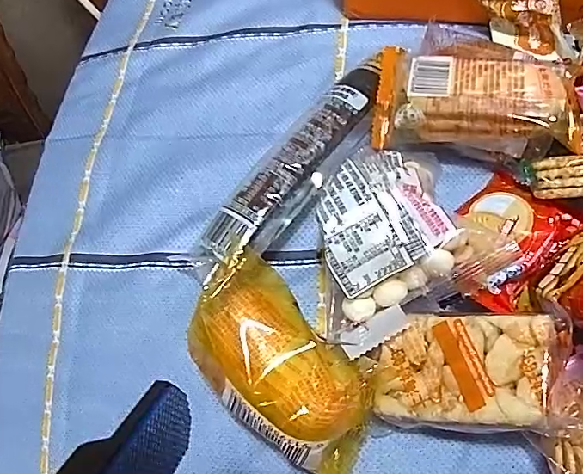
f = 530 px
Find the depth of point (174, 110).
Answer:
Maybe 13 in.
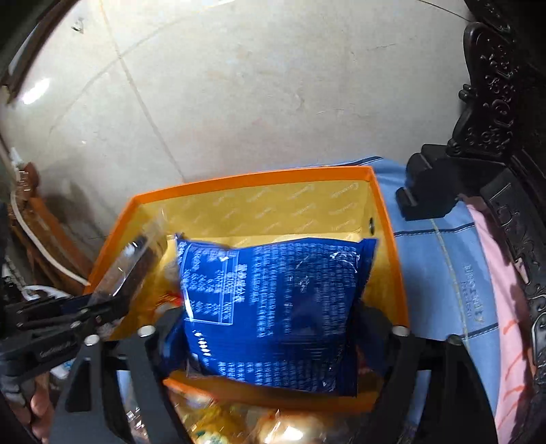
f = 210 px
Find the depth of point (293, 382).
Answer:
Maybe 3 in.
